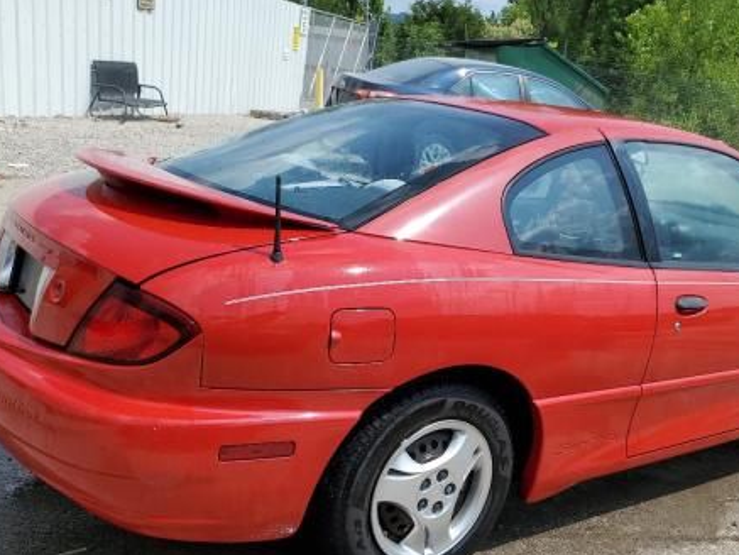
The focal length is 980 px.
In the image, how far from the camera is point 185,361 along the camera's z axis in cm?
252

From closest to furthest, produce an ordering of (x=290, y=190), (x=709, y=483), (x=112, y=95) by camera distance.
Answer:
1. (x=290, y=190)
2. (x=709, y=483)
3. (x=112, y=95)

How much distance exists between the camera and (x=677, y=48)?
2934 cm

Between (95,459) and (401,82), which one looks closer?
(95,459)

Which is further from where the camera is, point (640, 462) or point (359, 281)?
point (640, 462)

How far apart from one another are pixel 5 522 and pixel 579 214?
85.6 inches

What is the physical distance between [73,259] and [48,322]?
0.61 feet

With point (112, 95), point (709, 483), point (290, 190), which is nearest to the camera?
point (290, 190)

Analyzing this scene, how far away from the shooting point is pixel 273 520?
8.84 ft

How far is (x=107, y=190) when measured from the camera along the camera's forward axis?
3.22m

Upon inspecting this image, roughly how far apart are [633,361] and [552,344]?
1.37ft

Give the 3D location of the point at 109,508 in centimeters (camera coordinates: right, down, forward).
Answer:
(-68, 61, 258)

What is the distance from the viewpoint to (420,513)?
297 centimetres

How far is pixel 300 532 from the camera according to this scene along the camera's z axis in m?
3.09

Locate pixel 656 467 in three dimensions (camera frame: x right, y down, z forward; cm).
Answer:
(130, 86, 432)

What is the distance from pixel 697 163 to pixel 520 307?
135 cm

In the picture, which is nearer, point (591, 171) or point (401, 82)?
point (591, 171)

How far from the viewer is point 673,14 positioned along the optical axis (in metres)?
29.7

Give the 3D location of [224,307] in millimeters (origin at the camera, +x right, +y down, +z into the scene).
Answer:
(-370, 77, 2526)

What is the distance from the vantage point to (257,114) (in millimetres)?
20541

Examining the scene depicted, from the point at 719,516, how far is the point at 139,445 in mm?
2507

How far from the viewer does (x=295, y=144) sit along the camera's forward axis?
3.68 meters

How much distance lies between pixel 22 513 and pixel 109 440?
1.05m
